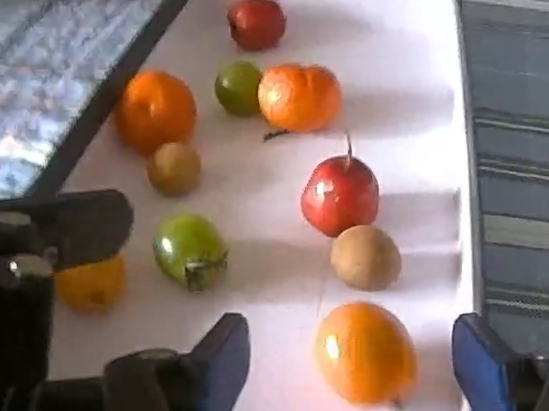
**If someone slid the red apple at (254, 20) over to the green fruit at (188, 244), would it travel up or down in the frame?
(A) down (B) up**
A

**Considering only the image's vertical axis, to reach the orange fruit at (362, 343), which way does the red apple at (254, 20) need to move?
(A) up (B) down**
B

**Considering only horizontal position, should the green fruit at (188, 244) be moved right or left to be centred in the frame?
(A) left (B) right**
B

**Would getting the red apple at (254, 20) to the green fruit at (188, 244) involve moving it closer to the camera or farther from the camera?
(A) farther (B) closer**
B

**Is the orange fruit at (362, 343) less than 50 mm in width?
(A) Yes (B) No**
A

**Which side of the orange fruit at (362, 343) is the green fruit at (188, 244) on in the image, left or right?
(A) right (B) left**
B

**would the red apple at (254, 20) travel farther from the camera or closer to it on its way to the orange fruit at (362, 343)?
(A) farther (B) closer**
B

